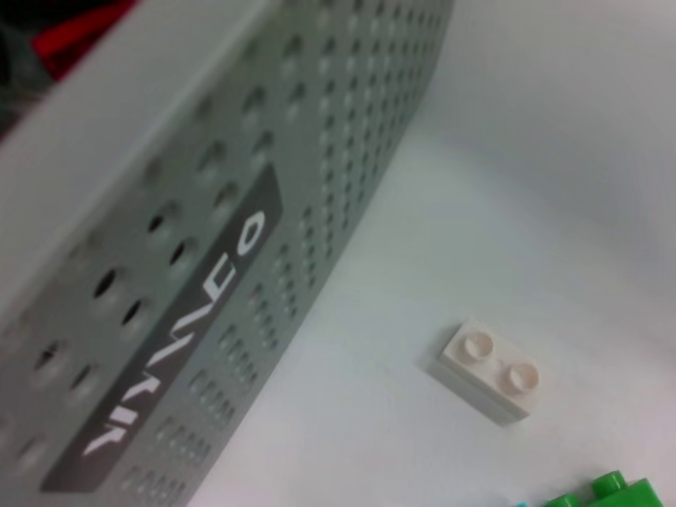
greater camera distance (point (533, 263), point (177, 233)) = point (533, 263)
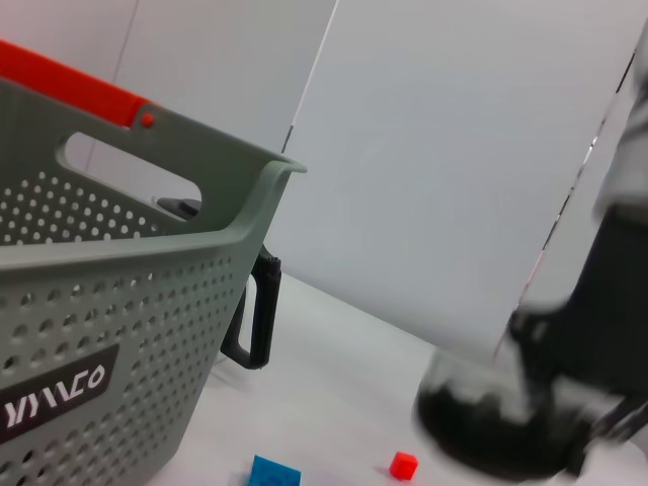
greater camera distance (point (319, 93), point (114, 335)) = point (319, 93)
